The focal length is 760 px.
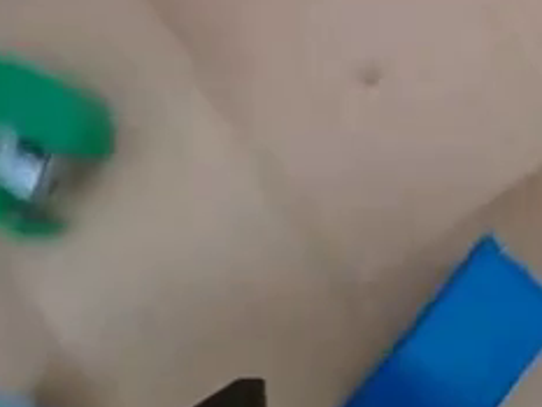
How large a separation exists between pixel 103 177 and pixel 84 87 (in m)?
0.016

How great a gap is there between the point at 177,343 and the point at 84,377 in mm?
19

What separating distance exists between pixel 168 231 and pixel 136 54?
0.031 metres

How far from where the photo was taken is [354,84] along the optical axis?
130mm

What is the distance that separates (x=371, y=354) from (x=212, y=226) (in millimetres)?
35

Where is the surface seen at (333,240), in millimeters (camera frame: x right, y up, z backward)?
(11, -7, -129)

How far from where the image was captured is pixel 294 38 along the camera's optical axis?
133mm

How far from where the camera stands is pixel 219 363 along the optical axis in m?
0.133

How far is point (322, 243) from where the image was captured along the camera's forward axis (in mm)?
130

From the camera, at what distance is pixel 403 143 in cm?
12.8

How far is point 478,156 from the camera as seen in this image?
12.5 centimetres

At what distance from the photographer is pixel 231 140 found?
0.440 feet

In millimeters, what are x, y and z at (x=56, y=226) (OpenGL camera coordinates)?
(-37, -4, -137)

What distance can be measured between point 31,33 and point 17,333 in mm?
54

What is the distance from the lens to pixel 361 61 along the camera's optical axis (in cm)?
13.0

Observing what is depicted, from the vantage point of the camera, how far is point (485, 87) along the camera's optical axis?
4.93 inches

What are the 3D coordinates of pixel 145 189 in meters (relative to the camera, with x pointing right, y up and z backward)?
(-0.022, 0.002, -0.137)

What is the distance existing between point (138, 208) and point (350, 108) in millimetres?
41
